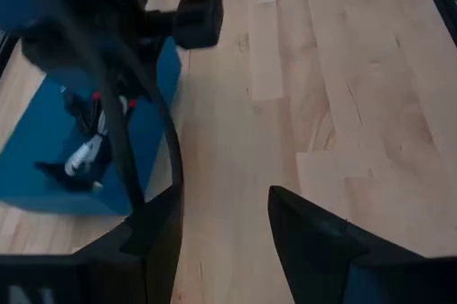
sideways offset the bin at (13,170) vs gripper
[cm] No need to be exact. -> Looks like 24 centimetres to the left.
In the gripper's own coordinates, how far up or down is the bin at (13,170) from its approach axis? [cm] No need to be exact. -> Move the gripper 9 centimetres down.
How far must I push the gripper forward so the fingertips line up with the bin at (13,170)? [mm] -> 226 millimetres in the pointing direction.
